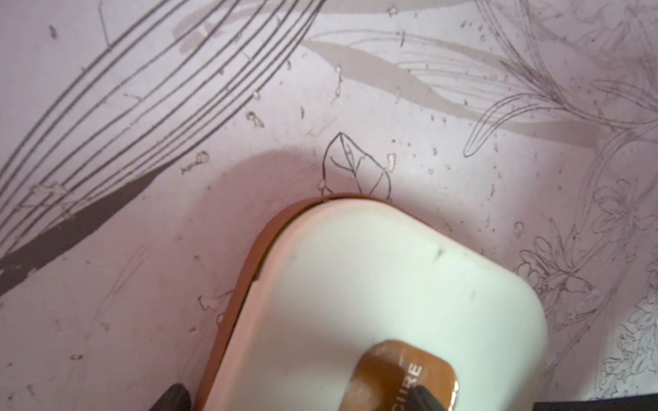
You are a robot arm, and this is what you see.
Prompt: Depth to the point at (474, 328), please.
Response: About 0.101 m

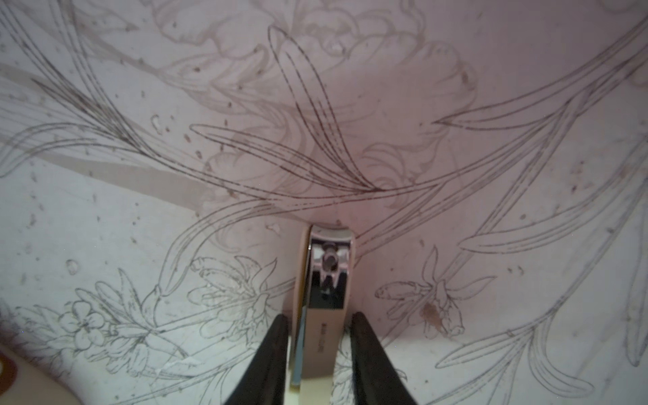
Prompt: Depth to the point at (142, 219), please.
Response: About 0.090 m

